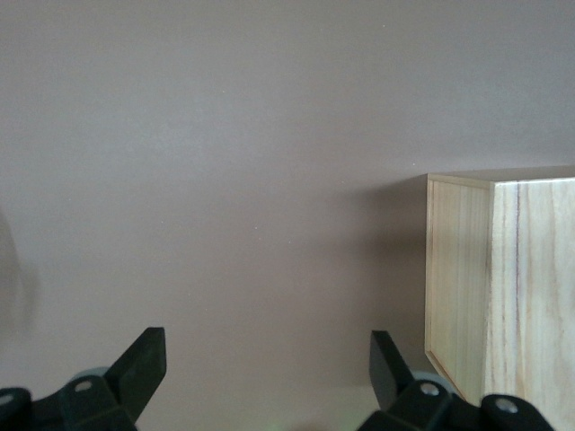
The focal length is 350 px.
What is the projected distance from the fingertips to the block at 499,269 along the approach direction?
Approximately 0.257 m.
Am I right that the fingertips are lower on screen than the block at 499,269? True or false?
True.
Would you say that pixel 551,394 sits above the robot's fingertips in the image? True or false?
False.
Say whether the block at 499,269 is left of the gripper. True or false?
False
